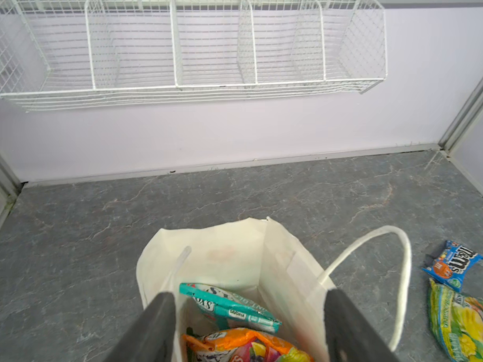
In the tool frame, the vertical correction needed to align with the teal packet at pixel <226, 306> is 8 in down.
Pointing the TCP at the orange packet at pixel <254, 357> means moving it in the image down.
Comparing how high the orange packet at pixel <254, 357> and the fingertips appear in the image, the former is lower.
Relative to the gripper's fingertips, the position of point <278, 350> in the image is lower.
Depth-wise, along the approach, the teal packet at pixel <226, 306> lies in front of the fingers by 6 in.
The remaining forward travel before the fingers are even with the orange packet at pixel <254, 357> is 4 in.
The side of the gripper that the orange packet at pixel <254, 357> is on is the right.
